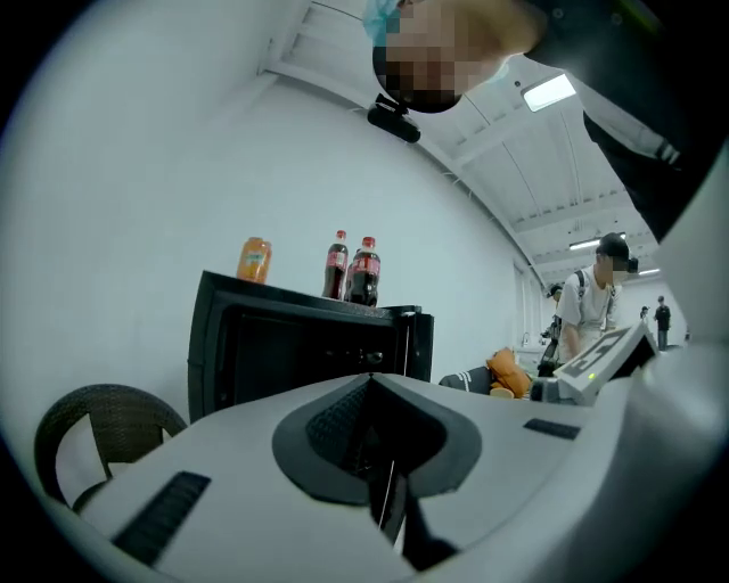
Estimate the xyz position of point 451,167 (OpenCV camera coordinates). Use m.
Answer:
(0.909, -1.265, 1.464)

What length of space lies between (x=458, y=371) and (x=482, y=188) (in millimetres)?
2146

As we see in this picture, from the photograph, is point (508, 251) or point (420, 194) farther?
point (508, 251)

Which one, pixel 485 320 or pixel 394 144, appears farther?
pixel 485 320

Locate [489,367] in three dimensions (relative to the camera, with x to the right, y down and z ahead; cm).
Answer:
(130.9, 83.3, 147.7)

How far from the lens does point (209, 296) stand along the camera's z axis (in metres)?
0.17

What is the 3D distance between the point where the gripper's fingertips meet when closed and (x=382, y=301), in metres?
0.89

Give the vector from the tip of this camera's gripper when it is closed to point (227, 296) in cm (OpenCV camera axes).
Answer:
(-17.9, -4.3, 7.0)

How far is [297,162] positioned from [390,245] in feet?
2.48

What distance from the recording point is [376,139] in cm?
115.7

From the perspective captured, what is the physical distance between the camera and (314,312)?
0.821ft

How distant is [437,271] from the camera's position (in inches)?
50.70

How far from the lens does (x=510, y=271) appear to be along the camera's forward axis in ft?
7.75

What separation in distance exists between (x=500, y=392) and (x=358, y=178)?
6.623 feet

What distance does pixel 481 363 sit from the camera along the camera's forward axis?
1540 millimetres

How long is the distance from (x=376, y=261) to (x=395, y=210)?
950 mm

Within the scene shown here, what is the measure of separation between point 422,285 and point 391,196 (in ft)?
2.22

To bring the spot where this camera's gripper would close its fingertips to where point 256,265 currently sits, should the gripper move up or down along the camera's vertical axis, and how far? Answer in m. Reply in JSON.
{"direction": "up", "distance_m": 0.099}

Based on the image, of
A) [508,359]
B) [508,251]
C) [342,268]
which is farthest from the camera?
[508,251]

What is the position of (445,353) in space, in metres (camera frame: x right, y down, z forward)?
(0.647, 0.522, 1.245)

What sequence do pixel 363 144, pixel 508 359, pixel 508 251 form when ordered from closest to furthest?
pixel 363 144 < pixel 508 359 < pixel 508 251

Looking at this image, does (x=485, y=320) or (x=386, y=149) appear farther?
(x=485, y=320)

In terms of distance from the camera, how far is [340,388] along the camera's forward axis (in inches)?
3.55

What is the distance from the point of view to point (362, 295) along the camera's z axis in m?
0.33

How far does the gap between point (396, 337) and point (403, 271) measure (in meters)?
0.81

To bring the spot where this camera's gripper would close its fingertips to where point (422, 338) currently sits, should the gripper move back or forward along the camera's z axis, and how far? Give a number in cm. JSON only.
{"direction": "forward", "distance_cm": 21.5}

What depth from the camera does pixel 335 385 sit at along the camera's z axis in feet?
0.31
